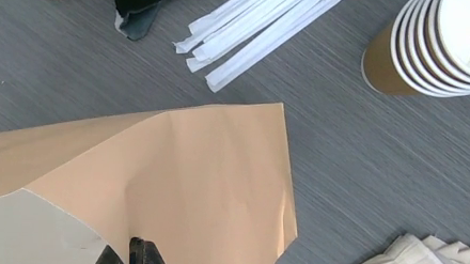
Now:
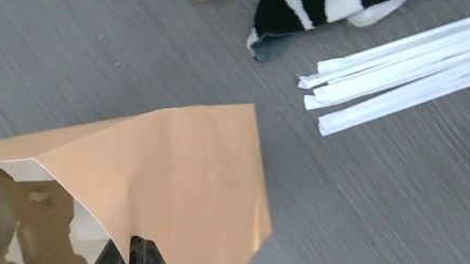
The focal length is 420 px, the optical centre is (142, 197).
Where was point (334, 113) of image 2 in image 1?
[218, 68]
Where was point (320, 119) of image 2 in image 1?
[207, 77]
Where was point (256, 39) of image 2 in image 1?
[122, 19]
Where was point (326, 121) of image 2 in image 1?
[213, 78]
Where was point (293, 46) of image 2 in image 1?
[161, 16]
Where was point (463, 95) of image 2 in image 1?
[328, 17]
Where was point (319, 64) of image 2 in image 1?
[191, 26]
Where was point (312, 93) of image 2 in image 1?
[192, 55]
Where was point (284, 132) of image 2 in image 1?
[179, 99]
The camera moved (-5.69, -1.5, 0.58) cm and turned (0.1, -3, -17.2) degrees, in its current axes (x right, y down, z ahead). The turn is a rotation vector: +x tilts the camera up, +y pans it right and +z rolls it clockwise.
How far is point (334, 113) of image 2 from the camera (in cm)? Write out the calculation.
Same point in image 1: (218, 68)
Lens distortion: small
Corrected for the turn = (218, 68) rotated by (-0.1, 3, 17.2) degrees = (276, 99)
Disparity in x = 276 − 334 = -58 px
Pixels from centre = 276 − 142 = 134 px
Depth = (focal length × move right − pixels from centre × move ahead) ÷ disparity = (420 × (-5.69) − 134 × 0.58) ÷ (-58) = (-2389.8 − 77.72) ÷ (-58) = -2467.52 ÷ (-58) = 42.5 cm
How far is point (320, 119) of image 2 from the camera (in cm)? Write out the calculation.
Same point in image 1: (207, 77)
Lens distortion: small
Corrected for the turn = (207, 77) rotated by (-0.1, 3, 17.2) degrees = (262, 105)
Disparity in x = 262 − 320 = -58 px
Pixels from centre = 262 − 142 = 120 px
Depth = (focal length × move right − pixels from centre × move ahead) ÷ disparity = (420 × (-5.69) − 120 × 0.58) ÷ (-58) = (-2389.8 − 69.6) ÷ (-58) = -2459.4 ÷ (-58) = 42.4 cm
